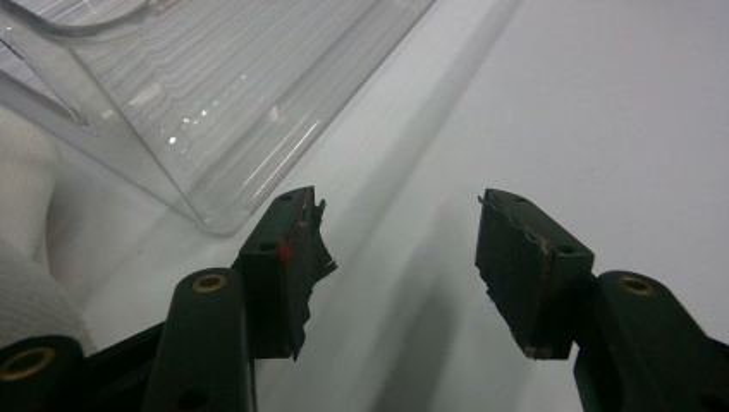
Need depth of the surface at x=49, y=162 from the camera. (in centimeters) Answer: Approximately 12.4 cm.
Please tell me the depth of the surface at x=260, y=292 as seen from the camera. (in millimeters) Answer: About 73 mm.
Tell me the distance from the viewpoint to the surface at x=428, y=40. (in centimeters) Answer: I'd say 18.3 cm.
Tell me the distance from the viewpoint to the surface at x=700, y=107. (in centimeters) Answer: I'd say 16.5 cm.
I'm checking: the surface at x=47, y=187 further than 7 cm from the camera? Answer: yes
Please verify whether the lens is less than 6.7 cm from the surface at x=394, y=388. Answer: no
